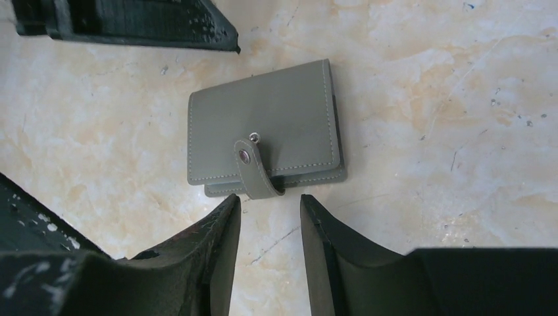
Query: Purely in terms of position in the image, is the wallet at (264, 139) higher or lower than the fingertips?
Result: Higher.
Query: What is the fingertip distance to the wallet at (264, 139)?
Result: Roughly 1.9 inches.
